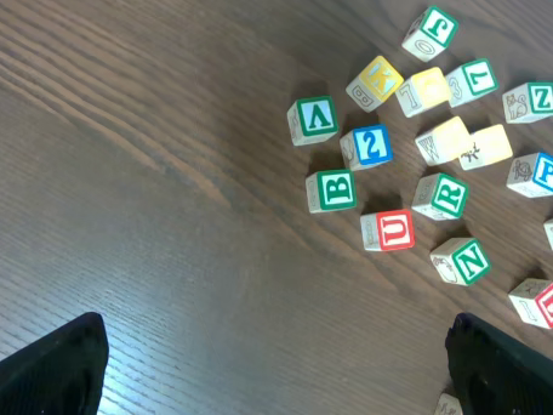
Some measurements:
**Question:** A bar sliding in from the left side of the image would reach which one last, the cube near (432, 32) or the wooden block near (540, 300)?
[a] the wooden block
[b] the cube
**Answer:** a

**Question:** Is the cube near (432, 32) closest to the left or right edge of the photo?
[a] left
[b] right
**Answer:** b

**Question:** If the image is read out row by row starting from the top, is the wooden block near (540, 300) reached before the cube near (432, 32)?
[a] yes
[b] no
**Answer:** b

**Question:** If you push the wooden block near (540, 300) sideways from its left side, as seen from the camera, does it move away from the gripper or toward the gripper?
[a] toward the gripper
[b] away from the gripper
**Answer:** b

